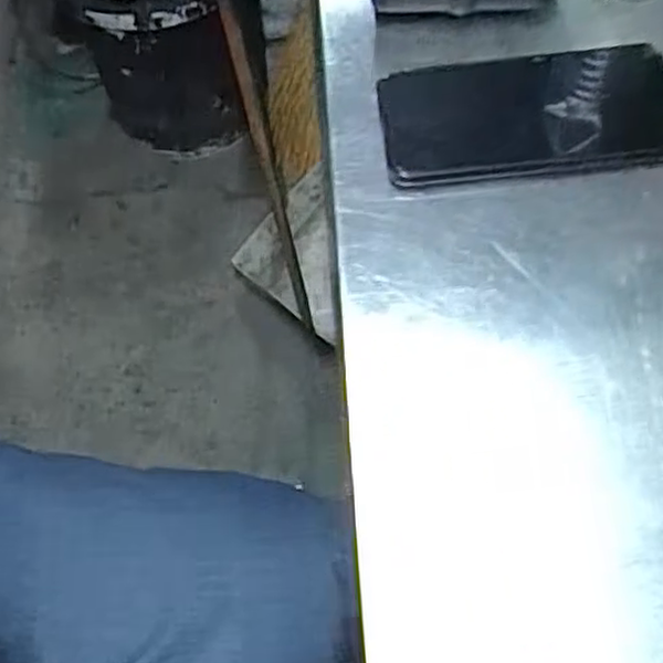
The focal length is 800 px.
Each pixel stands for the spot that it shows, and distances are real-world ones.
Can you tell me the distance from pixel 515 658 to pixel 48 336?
1050 millimetres

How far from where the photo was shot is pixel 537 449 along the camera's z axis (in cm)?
38.4

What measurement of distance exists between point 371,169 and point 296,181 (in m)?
0.855

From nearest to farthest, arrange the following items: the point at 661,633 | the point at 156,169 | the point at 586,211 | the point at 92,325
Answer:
the point at 661,633 < the point at 586,211 < the point at 92,325 < the point at 156,169

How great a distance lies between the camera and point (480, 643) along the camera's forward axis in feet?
1.155

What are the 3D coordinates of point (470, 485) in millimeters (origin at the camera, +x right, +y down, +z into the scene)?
(64, 72, 378)

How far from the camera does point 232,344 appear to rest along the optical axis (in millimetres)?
1196

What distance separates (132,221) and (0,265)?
23.3 centimetres

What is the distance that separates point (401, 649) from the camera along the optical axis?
347 mm

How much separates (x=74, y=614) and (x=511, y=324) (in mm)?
248

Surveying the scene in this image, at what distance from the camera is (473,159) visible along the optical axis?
455mm

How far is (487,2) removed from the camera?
48.9cm

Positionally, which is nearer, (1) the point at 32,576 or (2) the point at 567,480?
(1) the point at 32,576

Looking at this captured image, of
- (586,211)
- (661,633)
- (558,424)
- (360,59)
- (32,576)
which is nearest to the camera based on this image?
(32,576)

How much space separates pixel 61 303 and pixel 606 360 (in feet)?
3.427

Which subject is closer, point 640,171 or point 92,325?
point 640,171

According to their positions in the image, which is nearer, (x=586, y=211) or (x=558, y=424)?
(x=558, y=424)

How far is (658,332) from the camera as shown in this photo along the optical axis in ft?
1.348

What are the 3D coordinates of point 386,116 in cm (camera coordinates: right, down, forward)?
(3.1, -12.5, 46.5)

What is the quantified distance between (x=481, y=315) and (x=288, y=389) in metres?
0.766

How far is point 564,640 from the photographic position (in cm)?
35.1

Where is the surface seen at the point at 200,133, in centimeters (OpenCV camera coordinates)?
(-22.3, -33.7, 133.5)

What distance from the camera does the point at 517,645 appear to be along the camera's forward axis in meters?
0.351
